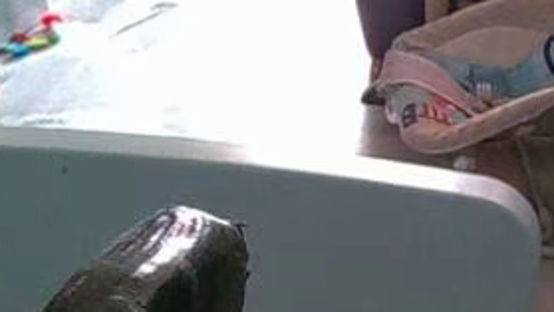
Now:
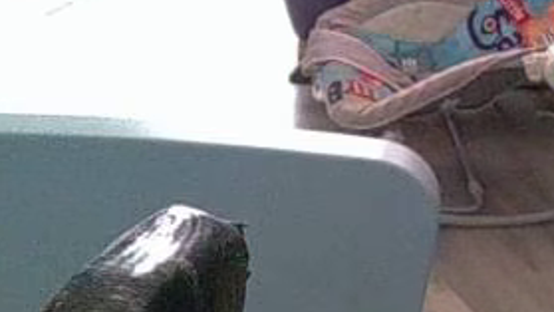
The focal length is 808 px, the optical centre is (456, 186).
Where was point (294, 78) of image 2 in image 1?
[366, 99]
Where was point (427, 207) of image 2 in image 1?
[531, 250]
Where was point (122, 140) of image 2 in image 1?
[217, 163]
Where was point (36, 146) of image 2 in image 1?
[131, 165]
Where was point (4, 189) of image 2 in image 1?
[97, 208]
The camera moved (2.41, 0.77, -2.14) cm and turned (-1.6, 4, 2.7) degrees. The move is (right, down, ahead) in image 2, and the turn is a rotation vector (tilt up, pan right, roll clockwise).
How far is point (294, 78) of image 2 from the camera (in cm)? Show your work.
In image 1: (366, 99)
Lens distortion: small
Without the rotation = (366, 99) rotated by (1.6, -4, -2.7) degrees = (303, 81)
Shift in x = 303 − 294 = 9 px, too small to triangulate
Estimated depth ≈ 161.9 cm
